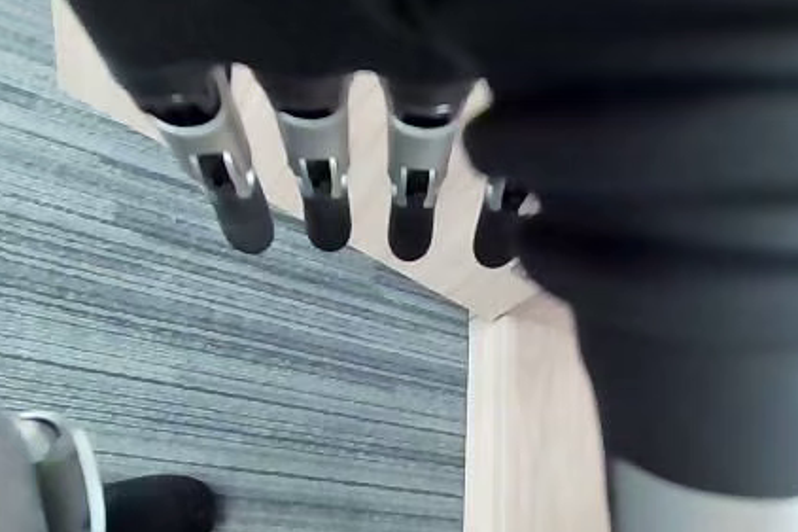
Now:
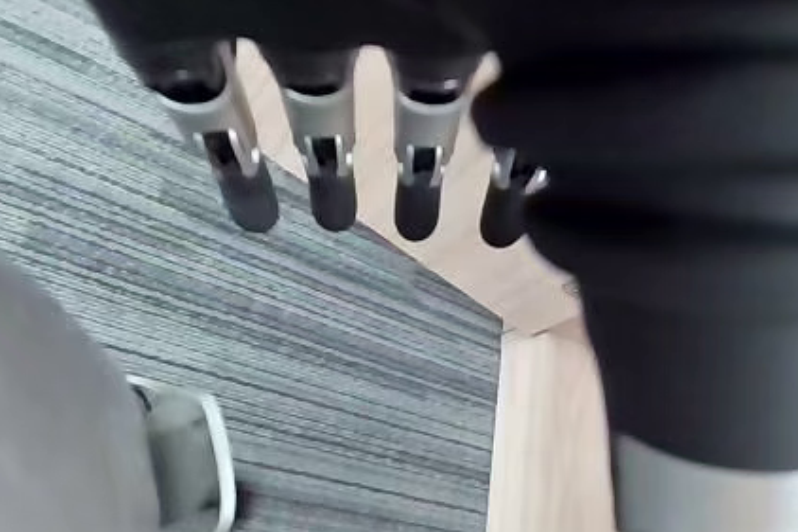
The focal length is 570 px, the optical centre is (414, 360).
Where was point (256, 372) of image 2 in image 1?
[222, 379]
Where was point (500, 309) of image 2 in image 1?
[461, 296]
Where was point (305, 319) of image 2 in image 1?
[267, 324]
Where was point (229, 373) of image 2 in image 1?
[196, 384]
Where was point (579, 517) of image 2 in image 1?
[553, 493]
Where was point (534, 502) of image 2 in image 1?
[506, 482]
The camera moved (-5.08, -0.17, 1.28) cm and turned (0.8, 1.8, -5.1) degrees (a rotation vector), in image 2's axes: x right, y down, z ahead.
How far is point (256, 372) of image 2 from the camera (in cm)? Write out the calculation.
Same point in image 1: (222, 379)
Lens distortion: small
Without the rotation = (222, 379) rotated by (-0.8, -1.8, 5.1) degrees = (200, 369)
Parallax in x = 200 - 256 = -56 px
Pixels from centre = 200 - 414 = -214 px
Depth = (focal length * move right - pixels from centre * move ahead) / parallax = (570 * (-5.08) - (-214) * 1.28) / (-56) = (-2895.6 - (-273.92)) / (-56) = -2621.68 / (-56) = 46.8 cm
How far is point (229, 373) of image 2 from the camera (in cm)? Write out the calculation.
Same point in image 1: (196, 384)
Lens distortion: small
Without the rotation = (196, 384) rotated by (-0.8, -1.8, 5.1) degrees = (173, 372)
Parallax in x = 173 - 229 = -56 px
Pixels from centre = 173 - 414 = -241 px
Depth = (focal length * move right - pixels from centre * move ahead) / parallax = (570 * (-5.08) - (-241) * 1.28) / (-56) = (-2895.6 - (-308.48)) / (-56) = -2587.12 / (-56) = 46.2 cm
